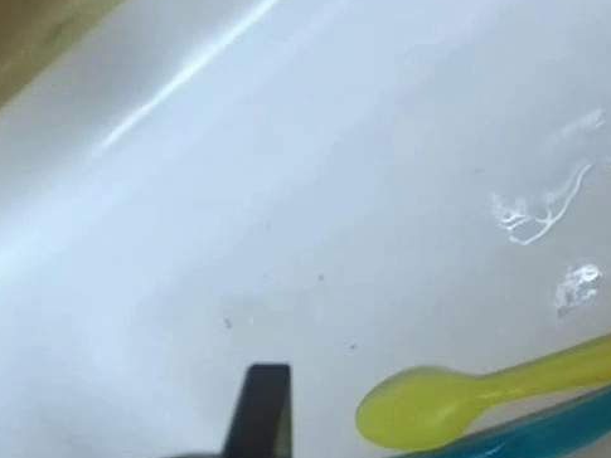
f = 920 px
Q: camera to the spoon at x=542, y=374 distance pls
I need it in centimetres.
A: approximately 38.6 cm
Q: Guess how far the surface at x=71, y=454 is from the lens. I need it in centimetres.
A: approximately 38.1 cm
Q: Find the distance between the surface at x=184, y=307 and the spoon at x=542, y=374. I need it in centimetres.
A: approximately 15.3 cm
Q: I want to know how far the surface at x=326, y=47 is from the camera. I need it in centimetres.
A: approximately 33.7 cm
